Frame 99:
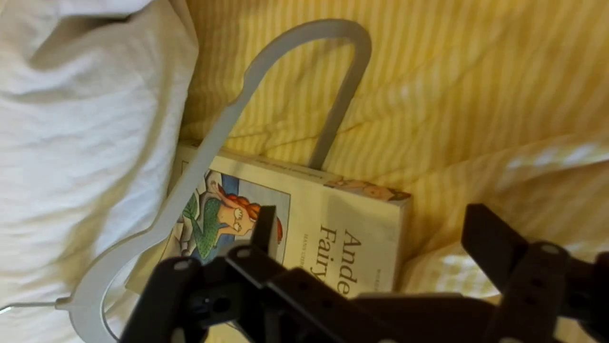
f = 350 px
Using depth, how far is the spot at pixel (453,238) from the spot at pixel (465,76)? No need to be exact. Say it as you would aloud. Eight centimetres.
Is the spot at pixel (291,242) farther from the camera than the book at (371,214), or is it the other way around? The spot at pixel (291,242).
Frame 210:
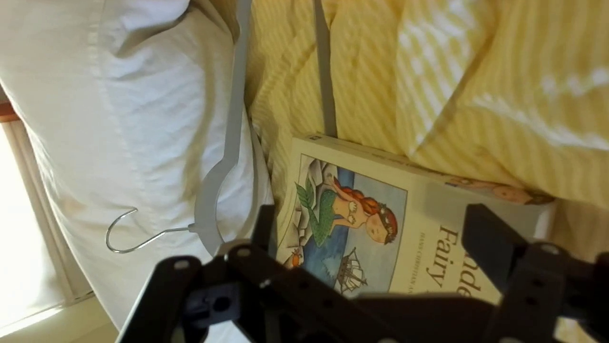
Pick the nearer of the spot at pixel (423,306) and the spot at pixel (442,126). The spot at pixel (423,306).
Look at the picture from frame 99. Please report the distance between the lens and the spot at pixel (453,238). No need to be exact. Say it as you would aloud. Eighteen centimetres.
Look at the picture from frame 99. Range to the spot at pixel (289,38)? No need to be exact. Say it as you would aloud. Nineteen centimetres.
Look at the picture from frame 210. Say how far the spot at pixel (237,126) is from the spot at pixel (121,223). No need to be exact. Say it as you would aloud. Sixteen centimetres.
